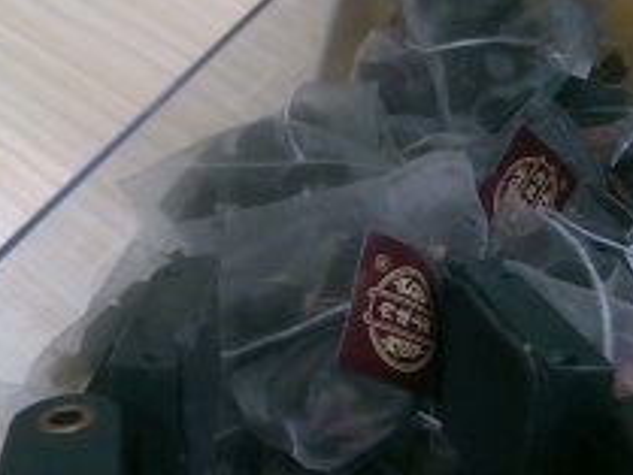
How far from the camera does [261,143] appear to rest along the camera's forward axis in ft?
0.411

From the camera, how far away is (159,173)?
99mm

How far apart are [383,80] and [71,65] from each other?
0.119 m

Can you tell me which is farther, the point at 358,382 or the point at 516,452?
the point at 358,382

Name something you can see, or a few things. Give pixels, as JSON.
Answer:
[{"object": "clear bin", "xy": [83, 222]}]

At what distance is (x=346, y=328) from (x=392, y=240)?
0.015m

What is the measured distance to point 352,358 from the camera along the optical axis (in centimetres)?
9.6

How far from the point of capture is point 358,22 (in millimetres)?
154

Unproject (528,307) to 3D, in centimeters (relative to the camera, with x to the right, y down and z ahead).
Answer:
(2.5, 0.8, 8.0)

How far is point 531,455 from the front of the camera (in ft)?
0.232

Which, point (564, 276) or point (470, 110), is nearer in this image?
point (564, 276)

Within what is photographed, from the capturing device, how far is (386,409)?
88 mm

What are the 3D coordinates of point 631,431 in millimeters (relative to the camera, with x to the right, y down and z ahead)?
(30, 19, 65)

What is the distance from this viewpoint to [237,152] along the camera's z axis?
0.125m

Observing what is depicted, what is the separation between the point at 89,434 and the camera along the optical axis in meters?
0.062

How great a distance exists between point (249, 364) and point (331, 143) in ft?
0.171

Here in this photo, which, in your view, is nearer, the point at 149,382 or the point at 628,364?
the point at 149,382

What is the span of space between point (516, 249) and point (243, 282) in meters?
0.047
